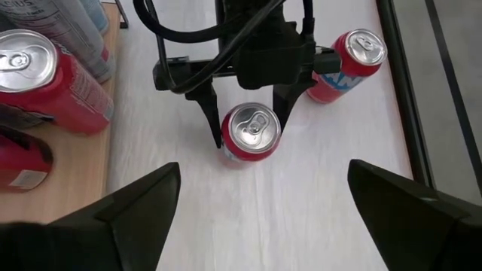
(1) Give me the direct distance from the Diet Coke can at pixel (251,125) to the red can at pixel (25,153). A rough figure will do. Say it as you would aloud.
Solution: twenty-two centimetres
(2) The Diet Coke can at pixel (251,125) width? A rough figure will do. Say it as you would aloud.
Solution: six centimetres
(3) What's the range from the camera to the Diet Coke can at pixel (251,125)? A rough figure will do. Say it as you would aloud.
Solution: twenty-six centimetres
